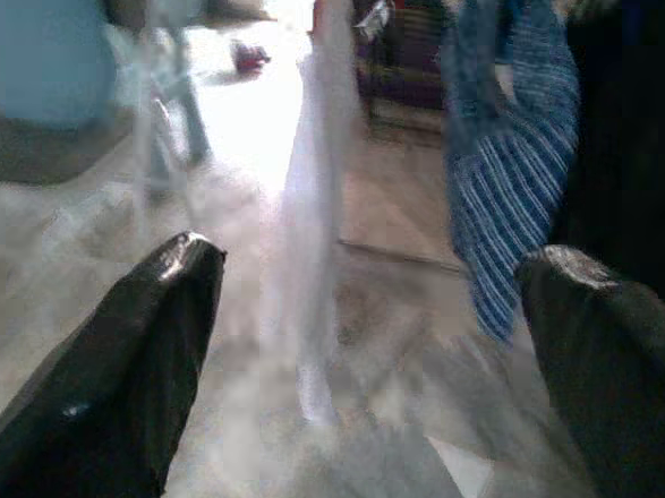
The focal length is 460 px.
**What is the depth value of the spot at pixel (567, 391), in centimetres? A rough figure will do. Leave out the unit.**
8

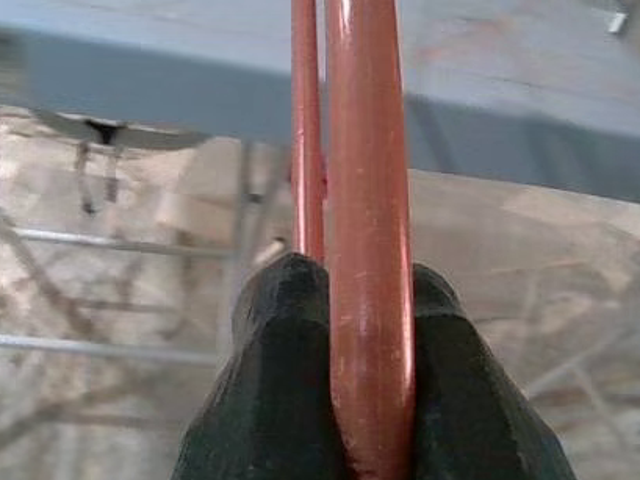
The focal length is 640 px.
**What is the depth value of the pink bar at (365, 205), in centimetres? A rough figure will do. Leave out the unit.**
7

